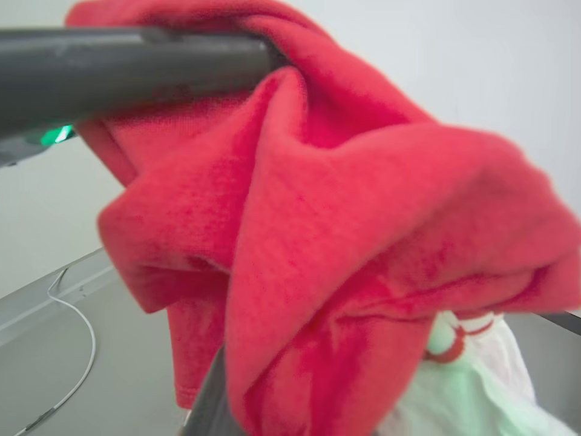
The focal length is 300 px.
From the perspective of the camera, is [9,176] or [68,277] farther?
[68,277]

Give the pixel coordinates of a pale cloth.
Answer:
(462,387)

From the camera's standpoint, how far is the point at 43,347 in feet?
1.791

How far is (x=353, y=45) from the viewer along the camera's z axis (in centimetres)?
66.2

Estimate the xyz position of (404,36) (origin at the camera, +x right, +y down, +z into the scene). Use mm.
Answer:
(216, -343, 581)

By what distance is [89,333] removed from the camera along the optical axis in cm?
57.0

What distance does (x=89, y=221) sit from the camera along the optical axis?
63.8cm

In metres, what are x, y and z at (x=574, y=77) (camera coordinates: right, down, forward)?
(0.417, -0.208, 0.432)

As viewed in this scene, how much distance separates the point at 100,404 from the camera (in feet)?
1.470

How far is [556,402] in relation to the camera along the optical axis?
1.453ft

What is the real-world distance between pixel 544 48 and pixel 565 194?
239mm

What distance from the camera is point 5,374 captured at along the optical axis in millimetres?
496

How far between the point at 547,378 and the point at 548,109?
452 mm

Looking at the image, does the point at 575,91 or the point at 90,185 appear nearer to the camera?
the point at 575,91

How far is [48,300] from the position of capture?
2.032ft

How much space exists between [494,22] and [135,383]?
0.838 metres

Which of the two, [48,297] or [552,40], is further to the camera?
[48,297]

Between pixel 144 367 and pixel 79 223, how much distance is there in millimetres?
345
